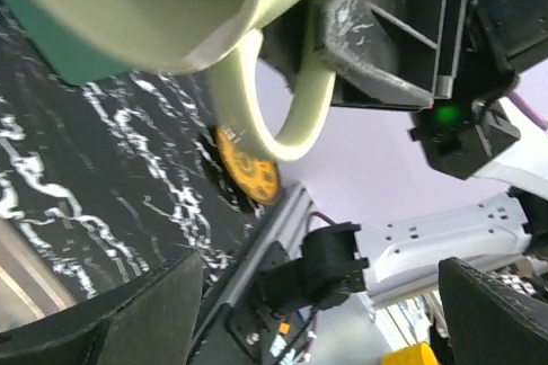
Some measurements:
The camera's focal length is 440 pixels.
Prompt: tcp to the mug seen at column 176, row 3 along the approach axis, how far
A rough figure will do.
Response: 27 millimeters.

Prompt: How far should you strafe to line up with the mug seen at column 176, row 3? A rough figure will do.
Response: 36 millimeters left to line up with the mug seen at column 176, row 3.

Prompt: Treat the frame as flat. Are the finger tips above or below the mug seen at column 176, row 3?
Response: In the frame, the finger tips are below the mug seen at column 176, row 3.

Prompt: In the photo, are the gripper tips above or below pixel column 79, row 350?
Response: In the photo, the gripper tips are above pixel column 79, row 350.

